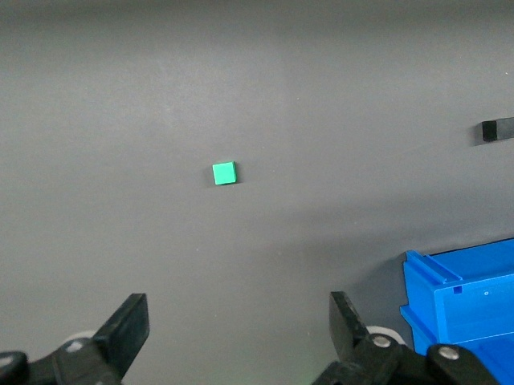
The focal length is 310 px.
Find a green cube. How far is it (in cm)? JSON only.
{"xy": [223, 172], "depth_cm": 54.3}
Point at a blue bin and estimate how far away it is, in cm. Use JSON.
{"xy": [459, 289], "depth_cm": 46.4}
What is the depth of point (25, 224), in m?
0.59
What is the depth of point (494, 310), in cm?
62.2
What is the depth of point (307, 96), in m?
0.55
